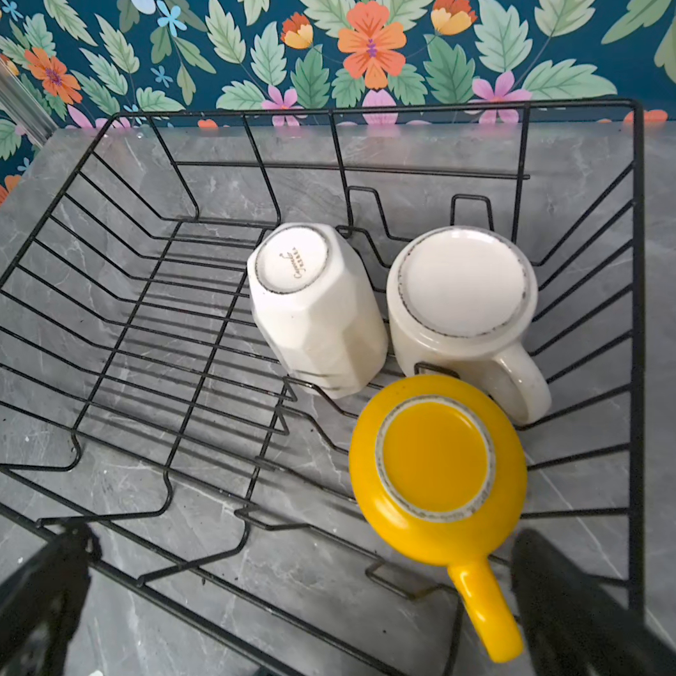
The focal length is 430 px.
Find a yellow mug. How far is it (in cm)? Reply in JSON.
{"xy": [437, 458], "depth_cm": 19.1}
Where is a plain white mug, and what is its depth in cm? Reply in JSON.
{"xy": [318, 320], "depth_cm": 24.3}
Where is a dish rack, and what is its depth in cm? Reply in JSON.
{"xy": [160, 386], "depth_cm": 40.7}
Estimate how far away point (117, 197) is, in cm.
57.4
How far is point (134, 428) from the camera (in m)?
0.395
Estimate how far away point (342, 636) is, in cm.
27.6
